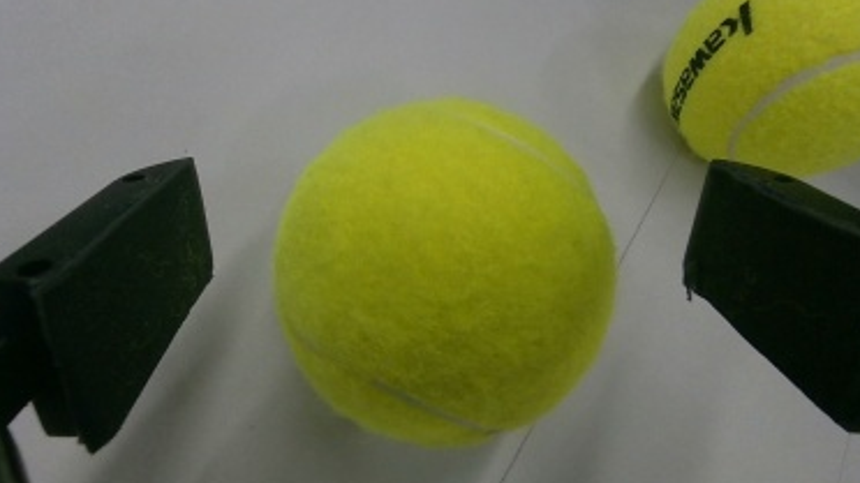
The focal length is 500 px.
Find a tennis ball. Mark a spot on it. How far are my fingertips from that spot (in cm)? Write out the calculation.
Where the fingertips would meet: pixel (437, 200), depth: about 10.8 cm
Tennis ball: pixel (445, 271), depth: about 7.0 cm
Ahead = object depth - fingertip depth = 7.0 - 10.8 = -3.8 cm
Right of the fingertips: about -0.1 cm
Down from the fingertips: about 1.2 cm
Distance = sqrt(ahead^2 + right^2 + down^2) = sqrt((-3.8)^2 + (-0.1)^2 + 1.2^2) = 4.0 cm
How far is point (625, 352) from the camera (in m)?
0.145
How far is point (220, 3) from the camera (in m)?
0.144
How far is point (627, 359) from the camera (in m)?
0.145
